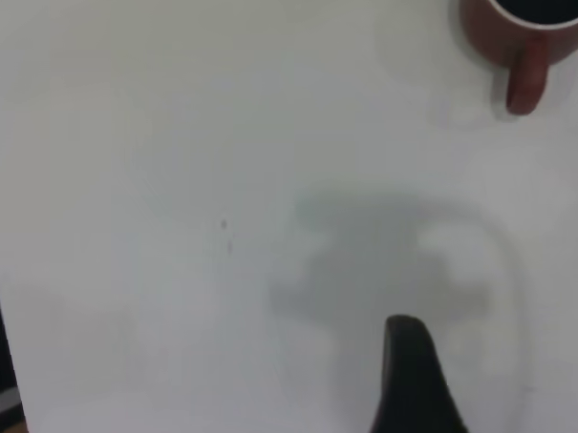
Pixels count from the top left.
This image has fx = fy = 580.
1. Point to a red cup, then give the depth in cm.
(524,31), 36.2 cm
2. farther from camera: the surface at (481,368) than the surface at (3,286)?
no
3. The surface at (365,194) is how far from the camera in cm?
46.2 cm
